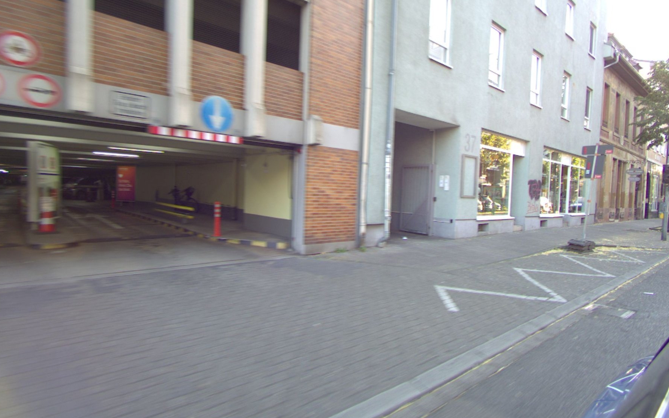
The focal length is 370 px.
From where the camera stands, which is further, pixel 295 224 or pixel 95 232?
pixel 95 232

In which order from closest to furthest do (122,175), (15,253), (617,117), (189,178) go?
(15,253)
(189,178)
(122,175)
(617,117)

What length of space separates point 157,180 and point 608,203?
24.7m

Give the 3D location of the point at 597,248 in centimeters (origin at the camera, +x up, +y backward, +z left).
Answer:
(-110, -1099, -752)

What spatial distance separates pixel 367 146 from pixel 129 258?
5.12 metres

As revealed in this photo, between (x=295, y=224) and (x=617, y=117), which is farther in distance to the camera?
(x=617, y=117)

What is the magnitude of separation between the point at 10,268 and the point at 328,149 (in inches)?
217

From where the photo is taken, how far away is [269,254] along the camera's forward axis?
23.6ft

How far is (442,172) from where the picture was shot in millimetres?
11257

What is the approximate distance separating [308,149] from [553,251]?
23.5ft

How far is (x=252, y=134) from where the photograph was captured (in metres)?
6.37

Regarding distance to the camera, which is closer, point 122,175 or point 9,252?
point 9,252

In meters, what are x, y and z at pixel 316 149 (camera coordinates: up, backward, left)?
(1.16, -7.48, 0.37)

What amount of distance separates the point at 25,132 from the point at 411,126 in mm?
10100

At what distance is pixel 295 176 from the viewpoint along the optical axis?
763 centimetres

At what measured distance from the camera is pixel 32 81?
4427mm

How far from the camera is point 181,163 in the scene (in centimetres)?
1664

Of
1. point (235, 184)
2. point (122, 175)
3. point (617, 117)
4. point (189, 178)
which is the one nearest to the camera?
point (235, 184)

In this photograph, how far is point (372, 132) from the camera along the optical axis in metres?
8.30

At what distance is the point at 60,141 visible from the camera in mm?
8905

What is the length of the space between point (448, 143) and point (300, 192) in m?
5.59

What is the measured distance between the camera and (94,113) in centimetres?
495

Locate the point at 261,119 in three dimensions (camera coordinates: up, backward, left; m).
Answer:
(1.49, -6.36, 1.26)
